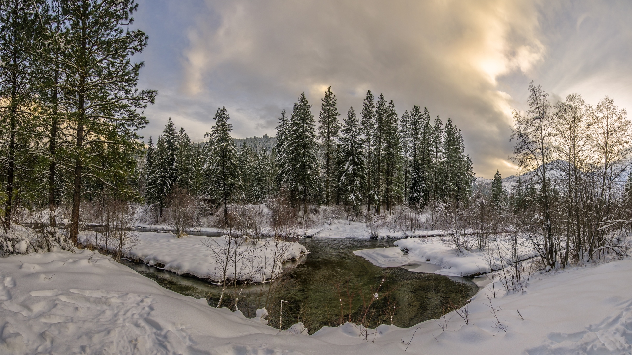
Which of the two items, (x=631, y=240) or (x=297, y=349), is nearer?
(x=297, y=349)

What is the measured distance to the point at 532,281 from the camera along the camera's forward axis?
345 inches

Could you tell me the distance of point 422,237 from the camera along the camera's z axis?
23.0 meters

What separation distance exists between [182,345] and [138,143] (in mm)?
9775

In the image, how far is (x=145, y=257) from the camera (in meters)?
14.6

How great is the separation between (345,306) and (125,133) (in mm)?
10834

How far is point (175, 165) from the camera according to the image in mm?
33250

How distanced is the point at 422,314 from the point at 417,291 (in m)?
2.36

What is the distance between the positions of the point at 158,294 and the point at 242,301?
5.10 meters

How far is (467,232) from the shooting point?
20.2m

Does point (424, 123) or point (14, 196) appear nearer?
point (14, 196)

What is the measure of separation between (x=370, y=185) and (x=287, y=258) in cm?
1977

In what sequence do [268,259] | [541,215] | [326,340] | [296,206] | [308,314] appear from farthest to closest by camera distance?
[296,206]
[268,259]
[541,215]
[308,314]
[326,340]

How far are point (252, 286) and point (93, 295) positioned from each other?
7.49m

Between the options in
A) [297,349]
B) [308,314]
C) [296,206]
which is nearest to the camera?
[297,349]

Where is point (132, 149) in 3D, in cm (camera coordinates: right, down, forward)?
(-736, -114, 1059)

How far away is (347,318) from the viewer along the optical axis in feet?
27.8

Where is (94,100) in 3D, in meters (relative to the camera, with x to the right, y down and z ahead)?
(-8.36, -2.92, 9.98)

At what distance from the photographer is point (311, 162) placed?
29.2 meters

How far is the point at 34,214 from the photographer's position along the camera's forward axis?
961cm

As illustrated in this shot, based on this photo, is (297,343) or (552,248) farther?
(552,248)

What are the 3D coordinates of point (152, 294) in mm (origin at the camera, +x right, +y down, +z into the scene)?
(-2872, 2060, 4648)

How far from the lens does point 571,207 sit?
385 inches
